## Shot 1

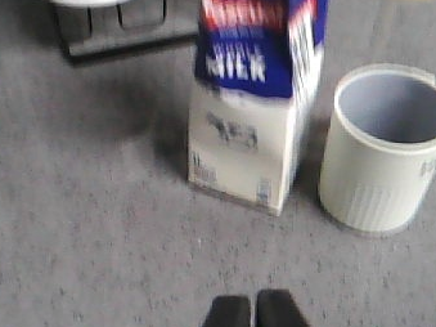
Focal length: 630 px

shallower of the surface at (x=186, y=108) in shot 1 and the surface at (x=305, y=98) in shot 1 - the surface at (x=305, y=98) in shot 1
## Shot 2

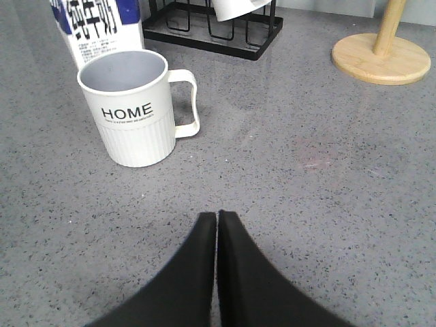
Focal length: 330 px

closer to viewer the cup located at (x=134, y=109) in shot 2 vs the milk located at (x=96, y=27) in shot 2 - the cup
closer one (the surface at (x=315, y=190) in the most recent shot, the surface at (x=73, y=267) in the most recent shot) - the surface at (x=73, y=267) in the most recent shot
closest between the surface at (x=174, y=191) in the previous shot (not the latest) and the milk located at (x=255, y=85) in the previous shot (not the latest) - the milk located at (x=255, y=85) in the previous shot (not the latest)
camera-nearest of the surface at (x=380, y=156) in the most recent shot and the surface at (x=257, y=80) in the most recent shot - the surface at (x=380, y=156) in the most recent shot
